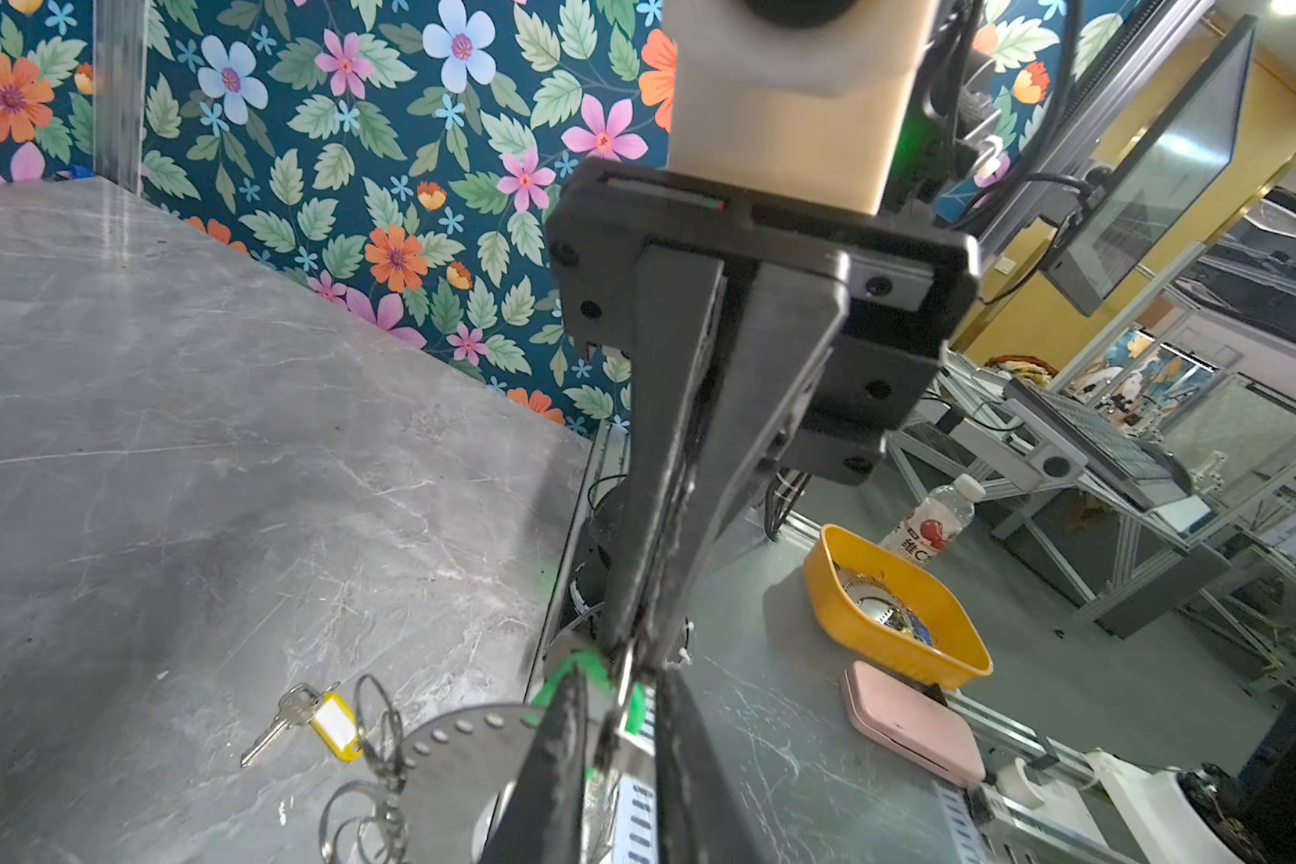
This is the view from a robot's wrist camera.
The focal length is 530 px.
depth relative to the camera, the yellow bin near (955, 664) vs the yellow tag: farther or closer?
farther

Should the pink case near (892, 713) be slid right or left to be centred horizontally, assuming the camera doesn't move?
left

Against the pink case near (892, 713), is the yellow tag positioned right or left in this shot?
left

quick one: does the monitor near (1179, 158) move right or left to get to the yellow tag?
left

To reach the yellow bin near (955, 664), which way would the yellow tag need to slide across the image, right or left?
right

To get to the pink case near (892, 713), does the monitor need to travel up or down in the frame?
down

